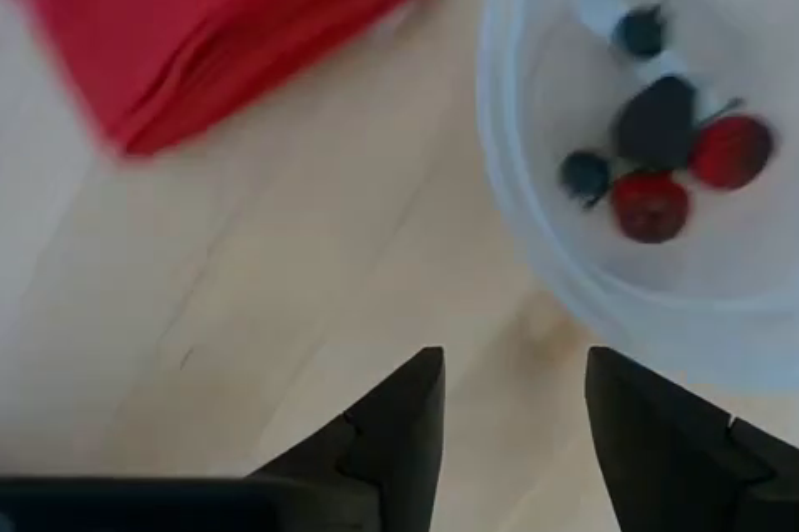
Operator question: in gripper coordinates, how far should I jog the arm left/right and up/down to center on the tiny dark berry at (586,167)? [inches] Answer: right by 1.2 inches, up by 1.2 inches
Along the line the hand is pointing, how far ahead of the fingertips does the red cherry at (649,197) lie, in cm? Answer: 6.6 centimeters
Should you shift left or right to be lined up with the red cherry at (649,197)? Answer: right
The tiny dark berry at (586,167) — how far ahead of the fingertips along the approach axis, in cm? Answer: 7.4 centimeters
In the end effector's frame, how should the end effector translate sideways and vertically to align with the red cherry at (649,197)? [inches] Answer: right by 2.0 inches, up by 0.9 inches
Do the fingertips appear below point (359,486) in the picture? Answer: no
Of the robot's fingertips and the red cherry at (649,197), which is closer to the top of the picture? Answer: the red cherry at (649,197)
